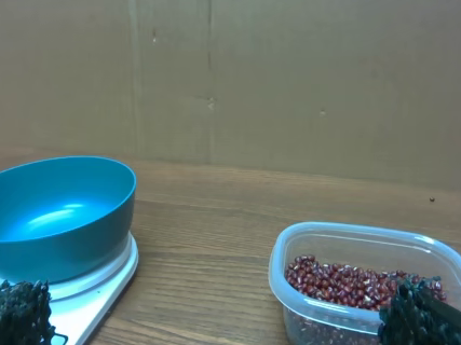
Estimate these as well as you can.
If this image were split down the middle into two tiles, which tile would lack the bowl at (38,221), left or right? Right.
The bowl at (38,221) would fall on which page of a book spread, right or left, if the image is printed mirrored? Right.
